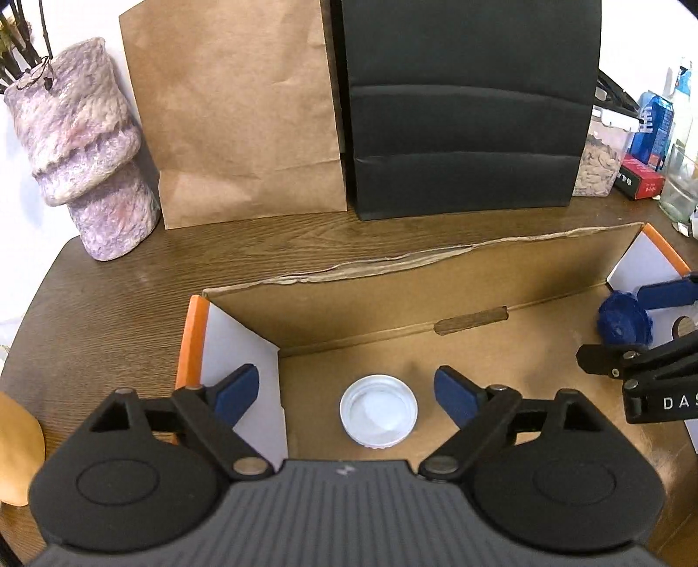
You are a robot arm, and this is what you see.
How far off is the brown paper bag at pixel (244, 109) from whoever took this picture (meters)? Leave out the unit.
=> 0.248
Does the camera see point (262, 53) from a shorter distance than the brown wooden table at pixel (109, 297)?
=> yep
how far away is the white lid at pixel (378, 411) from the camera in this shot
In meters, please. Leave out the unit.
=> 0.161
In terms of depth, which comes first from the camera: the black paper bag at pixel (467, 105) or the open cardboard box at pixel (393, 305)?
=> open cardboard box
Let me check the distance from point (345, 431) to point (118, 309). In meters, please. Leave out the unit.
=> 0.234
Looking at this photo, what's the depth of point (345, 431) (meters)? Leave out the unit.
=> 0.171
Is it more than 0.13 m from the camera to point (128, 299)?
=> yep
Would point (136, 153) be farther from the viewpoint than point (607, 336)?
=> yep
